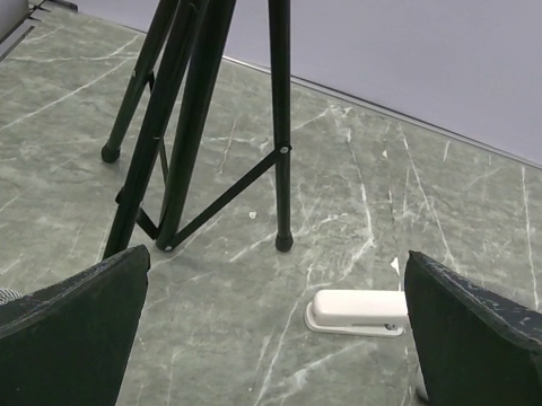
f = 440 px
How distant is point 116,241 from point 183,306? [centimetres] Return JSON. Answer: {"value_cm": 13.9}
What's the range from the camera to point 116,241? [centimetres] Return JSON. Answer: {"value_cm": 28.5}
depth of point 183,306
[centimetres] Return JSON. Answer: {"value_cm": 40.5}
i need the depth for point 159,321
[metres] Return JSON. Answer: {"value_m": 0.388}
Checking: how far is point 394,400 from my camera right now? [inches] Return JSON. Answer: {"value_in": 15.9}
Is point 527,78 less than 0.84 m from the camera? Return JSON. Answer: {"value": true}
